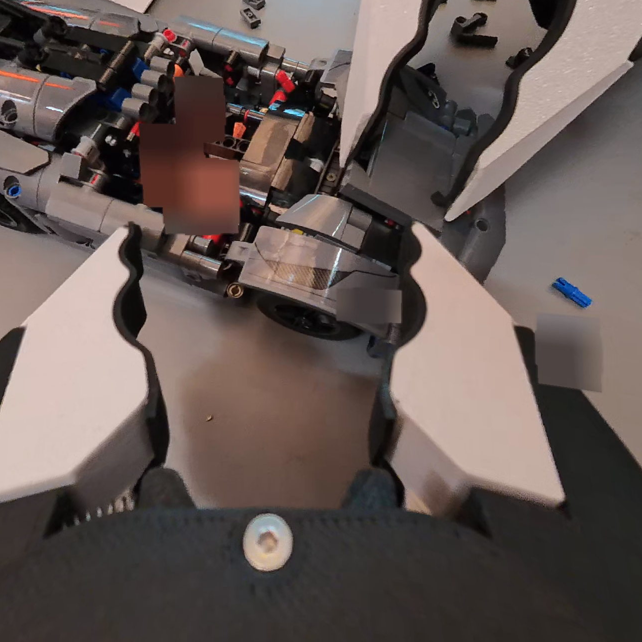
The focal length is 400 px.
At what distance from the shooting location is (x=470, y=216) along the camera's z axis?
0.549 feet

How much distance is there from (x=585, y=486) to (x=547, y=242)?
0.554 ft

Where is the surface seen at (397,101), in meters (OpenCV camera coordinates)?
(0.031, -0.092, 0.160)

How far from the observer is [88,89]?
130 mm

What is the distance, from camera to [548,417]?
7.7cm

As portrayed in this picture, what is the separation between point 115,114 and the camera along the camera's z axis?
5.71 inches

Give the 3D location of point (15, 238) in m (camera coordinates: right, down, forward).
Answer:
(-0.160, -0.043, 0.187)

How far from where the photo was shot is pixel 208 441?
171 millimetres

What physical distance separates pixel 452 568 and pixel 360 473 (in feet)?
0.051

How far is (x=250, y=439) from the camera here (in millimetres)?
173

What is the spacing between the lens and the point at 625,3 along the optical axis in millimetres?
105

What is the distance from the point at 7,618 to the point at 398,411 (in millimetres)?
58

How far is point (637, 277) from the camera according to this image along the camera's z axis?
20.6 cm

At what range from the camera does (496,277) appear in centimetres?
20.1

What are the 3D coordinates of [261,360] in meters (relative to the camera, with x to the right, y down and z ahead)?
(-0.028, 0.016, 0.182)
